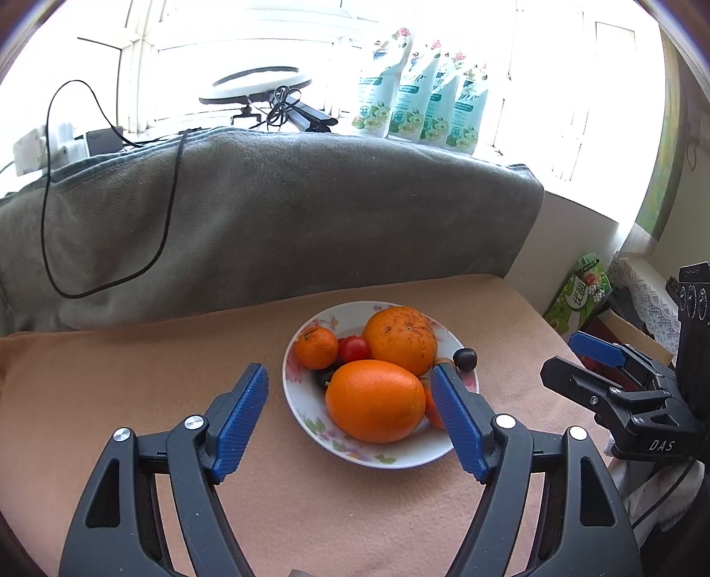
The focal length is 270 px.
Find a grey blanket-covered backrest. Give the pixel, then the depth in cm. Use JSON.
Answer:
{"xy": [275, 213], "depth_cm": 22.4}

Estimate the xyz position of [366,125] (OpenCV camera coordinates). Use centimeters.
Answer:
(2.6, -27.5, 38.2)

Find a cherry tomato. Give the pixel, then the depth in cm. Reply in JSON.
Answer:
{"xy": [354, 349], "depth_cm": 22.4}

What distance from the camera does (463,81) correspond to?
36.4 centimetres

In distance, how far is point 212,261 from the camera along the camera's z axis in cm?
22.4

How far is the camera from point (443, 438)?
0.188m

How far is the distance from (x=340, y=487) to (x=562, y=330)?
762 mm

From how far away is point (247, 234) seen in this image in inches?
8.84

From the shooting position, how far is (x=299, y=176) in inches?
8.53

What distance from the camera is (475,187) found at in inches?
11.65

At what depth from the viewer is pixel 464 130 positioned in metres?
0.422

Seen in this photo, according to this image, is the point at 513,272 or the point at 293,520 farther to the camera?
the point at 513,272

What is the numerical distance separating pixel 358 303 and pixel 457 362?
12.2cm

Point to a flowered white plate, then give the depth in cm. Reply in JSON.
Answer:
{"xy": [306, 413], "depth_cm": 19.5}

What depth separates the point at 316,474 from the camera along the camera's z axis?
17.7 centimetres

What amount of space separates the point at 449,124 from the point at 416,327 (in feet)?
1.290

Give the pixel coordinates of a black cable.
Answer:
(113,283)

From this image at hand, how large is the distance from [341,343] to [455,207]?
21.3 centimetres

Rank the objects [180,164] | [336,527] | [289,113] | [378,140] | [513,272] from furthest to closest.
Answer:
1. [513,272]
2. [289,113]
3. [378,140]
4. [180,164]
5. [336,527]

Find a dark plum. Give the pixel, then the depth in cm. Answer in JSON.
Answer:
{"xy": [465, 358], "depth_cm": 23.0}

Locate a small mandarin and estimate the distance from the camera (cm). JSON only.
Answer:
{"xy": [316, 349], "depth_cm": 21.6}

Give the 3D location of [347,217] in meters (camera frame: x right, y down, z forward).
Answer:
(-0.003, -0.077, 0.262)

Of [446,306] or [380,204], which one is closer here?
[380,204]
